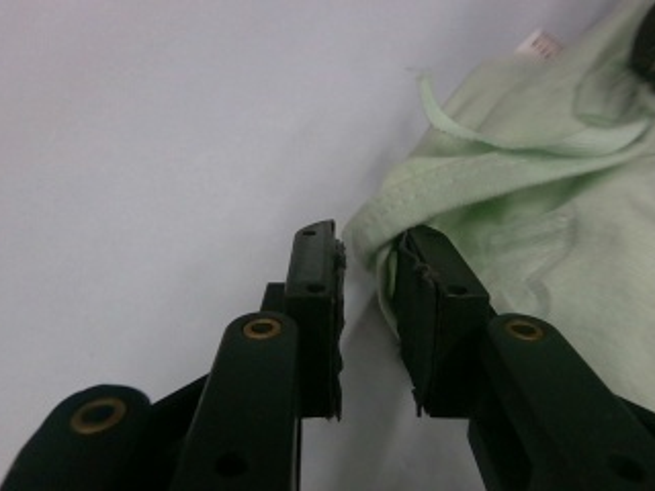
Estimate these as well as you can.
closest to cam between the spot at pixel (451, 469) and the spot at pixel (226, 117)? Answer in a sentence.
Weighing the spot at pixel (451, 469) against the spot at pixel (226, 117) for camera distance, the nearer is the spot at pixel (451, 469).

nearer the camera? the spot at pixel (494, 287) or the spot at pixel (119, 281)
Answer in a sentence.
Of the spot at pixel (494, 287) and the spot at pixel (119, 281), the one in front from the camera's view is the spot at pixel (494, 287).

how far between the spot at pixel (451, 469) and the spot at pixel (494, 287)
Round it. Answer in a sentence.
Measured in 3D, the distance from the spot at pixel (451, 469) to the spot at pixel (494, 287) is 4 cm.

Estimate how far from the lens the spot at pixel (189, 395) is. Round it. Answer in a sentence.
The spot at pixel (189, 395) lies at roughly 7 cm from the camera.

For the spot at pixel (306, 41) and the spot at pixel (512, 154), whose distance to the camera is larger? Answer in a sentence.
In terms of distance to the camera, between the spot at pixel (306, 41) and the spot at pixel (512, 154) the larger belongs to the spot at pixel (306, 41).

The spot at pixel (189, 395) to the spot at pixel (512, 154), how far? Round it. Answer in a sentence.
The spot at pixel (189, 395) and the spot at pixel (512, 154) sit about 7 cm from each other.

